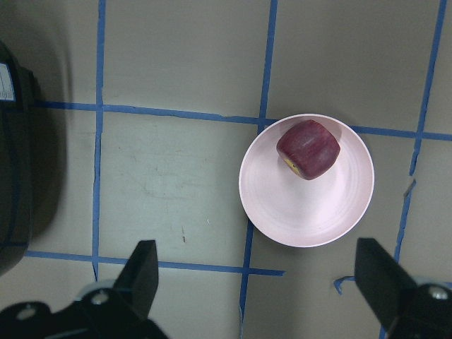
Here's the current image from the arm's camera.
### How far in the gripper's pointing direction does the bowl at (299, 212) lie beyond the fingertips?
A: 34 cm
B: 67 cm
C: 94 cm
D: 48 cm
A

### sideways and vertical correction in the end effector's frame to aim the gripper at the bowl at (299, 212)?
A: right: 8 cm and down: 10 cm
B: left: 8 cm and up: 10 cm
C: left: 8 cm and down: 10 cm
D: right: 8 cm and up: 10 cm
A

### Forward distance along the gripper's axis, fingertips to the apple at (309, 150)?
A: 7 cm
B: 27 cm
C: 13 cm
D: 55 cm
B

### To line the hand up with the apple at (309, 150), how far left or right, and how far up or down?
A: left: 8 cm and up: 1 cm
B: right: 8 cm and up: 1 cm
B

